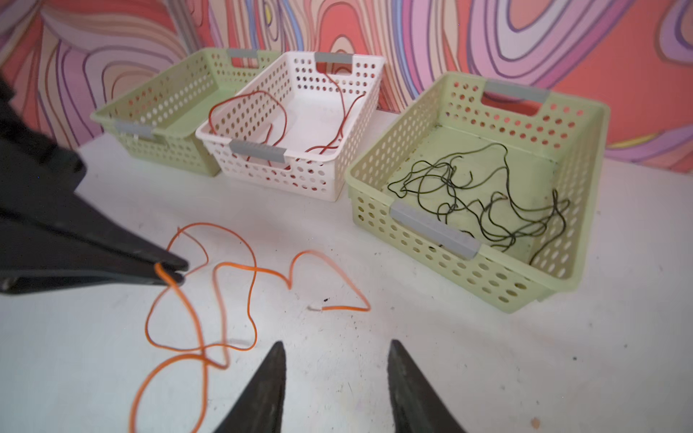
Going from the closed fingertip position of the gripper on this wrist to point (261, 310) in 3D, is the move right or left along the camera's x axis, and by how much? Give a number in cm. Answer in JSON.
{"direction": "left", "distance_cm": 7.6}

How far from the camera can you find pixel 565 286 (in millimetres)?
173

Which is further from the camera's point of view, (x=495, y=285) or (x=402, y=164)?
(x=402, y=164)

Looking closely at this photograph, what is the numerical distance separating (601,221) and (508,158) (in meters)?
0.13

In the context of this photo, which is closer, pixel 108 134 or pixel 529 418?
pixel 529 418

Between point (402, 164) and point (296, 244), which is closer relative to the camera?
point (296, 244)

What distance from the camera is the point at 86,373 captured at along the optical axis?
0.24 meters

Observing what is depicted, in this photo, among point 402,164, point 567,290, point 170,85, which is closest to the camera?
point 567,290

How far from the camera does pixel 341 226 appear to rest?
0.32 m

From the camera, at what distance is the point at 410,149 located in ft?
1.29

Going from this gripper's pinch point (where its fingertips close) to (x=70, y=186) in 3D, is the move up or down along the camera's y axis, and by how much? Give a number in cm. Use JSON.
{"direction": "up", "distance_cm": 6.6}

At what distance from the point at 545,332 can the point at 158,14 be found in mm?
920

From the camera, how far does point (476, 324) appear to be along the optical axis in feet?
0.78

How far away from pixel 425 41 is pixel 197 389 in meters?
0.56

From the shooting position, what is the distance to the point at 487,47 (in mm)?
388

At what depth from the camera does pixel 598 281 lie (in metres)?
0.26

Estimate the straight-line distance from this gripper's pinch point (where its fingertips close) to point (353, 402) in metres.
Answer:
0.15

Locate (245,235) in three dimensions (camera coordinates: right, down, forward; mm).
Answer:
(-117, 25, 326)

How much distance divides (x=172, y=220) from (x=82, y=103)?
0.42 meters

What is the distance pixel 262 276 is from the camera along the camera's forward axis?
287mm

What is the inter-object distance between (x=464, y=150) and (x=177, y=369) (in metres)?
0.47

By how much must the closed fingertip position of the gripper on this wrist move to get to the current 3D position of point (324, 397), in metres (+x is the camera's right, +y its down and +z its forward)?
(-0.006, 0.099, 0.118)

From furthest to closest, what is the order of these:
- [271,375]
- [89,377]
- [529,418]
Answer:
[89,377] > [529,418] > [271,375]

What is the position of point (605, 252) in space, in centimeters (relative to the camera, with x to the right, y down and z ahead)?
(31.1, 4.0, 27.5)

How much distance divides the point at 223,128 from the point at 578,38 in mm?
520

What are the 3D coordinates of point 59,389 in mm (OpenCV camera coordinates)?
(-261, 156, 231)

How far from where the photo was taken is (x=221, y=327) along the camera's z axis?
25.5 cm
